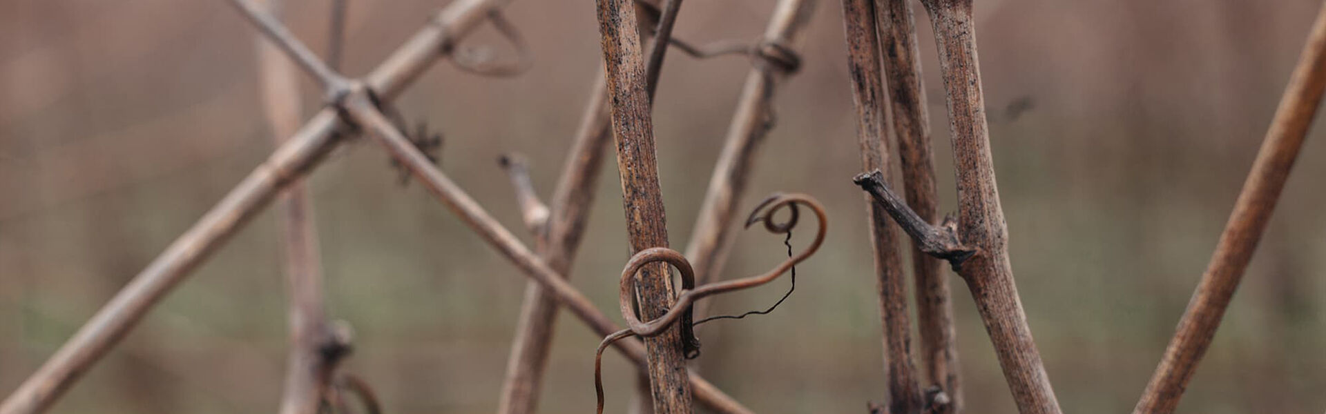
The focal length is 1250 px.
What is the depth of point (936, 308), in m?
0.269
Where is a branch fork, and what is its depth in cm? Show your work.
Position in the image: (916, 224)
Opposite edges: (857, 175), (965, 260)
Apparent size = √((965 − 857)² + (260 − 175)²) = 137 px
Physical size ≈ 2.5 cm
Depth = focal length × physical size ÷ apparent size = 1250 × 2.5 ÷ 137 = 22.8 cm
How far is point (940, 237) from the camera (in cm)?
22.6
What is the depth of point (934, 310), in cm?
27.0
